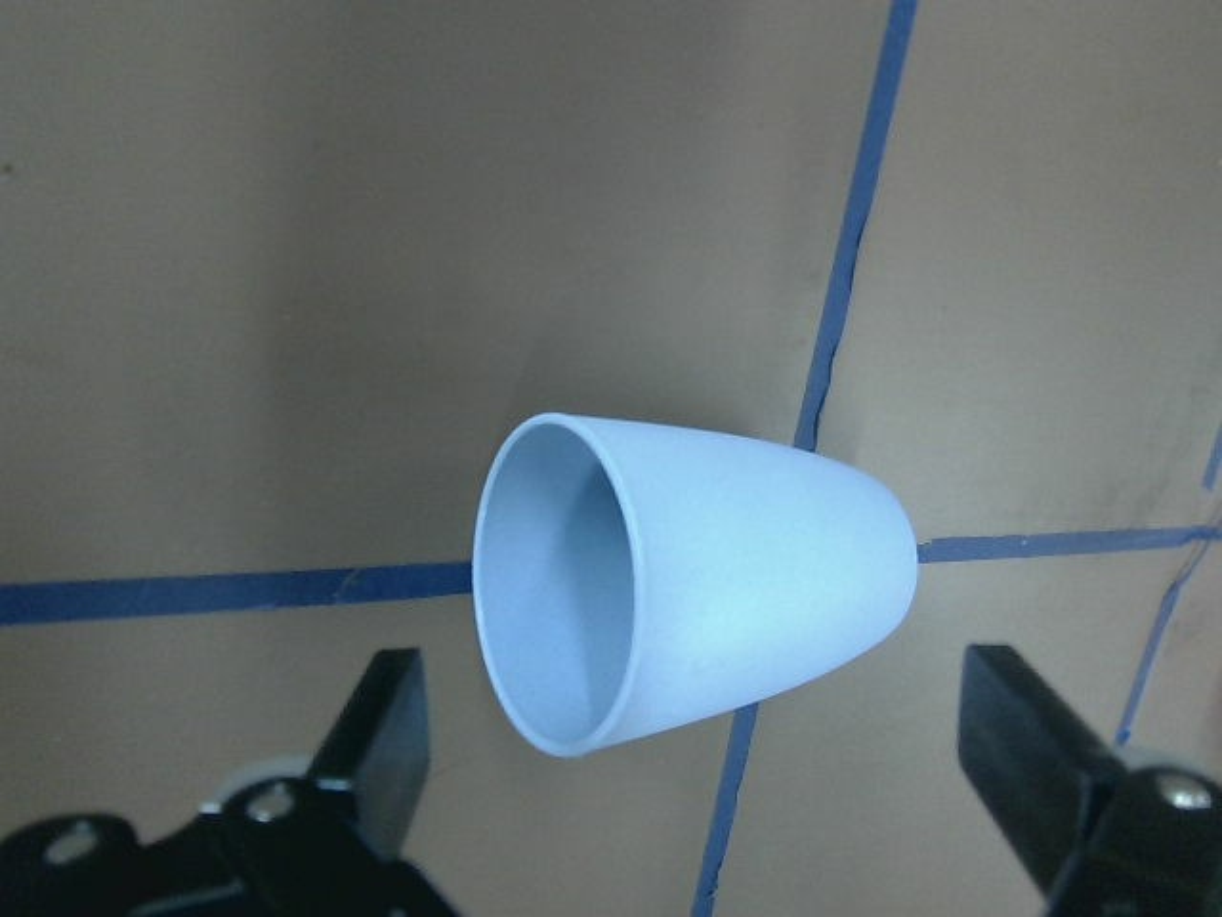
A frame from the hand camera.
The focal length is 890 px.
physical length of the cup at [673, 574]:
116 mm
the cup at [673, 574] aperture needed:
70 mm
depth to the cup at [673, 574]:
182 mm
